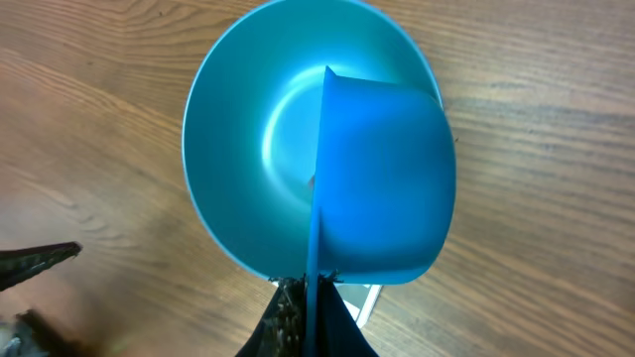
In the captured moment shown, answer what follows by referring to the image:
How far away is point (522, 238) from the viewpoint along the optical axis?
22.9cm

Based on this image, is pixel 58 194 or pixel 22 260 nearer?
pixel 22 260

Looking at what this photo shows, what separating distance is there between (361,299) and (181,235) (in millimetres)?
216

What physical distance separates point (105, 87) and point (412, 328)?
437 mm

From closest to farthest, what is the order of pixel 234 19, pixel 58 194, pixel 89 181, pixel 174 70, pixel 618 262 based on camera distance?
pixel 618 262 → pixel 234 19 → pixel 174 70 → pixel 89 181 → pixel 58 194

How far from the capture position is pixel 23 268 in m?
0.22

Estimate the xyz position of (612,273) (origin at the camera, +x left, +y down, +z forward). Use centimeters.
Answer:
(-19.5, 6.3, 20.9)

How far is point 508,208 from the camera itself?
0.23m

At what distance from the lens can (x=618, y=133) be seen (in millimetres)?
205

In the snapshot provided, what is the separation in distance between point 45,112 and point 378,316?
519mm

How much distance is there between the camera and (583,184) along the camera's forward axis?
213mm

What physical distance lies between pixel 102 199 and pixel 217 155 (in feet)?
0.90

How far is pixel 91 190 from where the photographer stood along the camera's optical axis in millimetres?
421

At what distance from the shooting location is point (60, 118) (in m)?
0.44

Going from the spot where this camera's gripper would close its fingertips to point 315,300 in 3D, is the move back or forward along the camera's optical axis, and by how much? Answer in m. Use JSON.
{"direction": "back", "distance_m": 0.021}

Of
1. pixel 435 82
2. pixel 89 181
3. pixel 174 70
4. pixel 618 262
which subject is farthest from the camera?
pixel 89 181

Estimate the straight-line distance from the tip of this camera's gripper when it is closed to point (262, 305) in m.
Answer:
0.25

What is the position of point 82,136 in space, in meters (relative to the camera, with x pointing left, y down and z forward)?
(0.307, -0.054, 0.422)

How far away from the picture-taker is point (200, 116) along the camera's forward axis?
0.22 m

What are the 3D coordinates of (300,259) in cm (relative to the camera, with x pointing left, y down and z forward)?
(1.0, 5.4, 21.3)

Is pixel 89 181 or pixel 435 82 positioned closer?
pixel 435 82

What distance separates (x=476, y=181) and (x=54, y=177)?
536mm

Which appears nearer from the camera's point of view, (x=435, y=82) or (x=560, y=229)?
(x=435, y=82)

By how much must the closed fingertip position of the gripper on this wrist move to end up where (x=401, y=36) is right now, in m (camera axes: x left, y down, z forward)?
(-0.042, -0.103, 0.061)

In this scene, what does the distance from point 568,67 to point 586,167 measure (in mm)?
67

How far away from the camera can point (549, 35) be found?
21.6cm

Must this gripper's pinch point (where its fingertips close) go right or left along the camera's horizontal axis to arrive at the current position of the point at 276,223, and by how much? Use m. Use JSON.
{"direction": "left", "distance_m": 0.029}
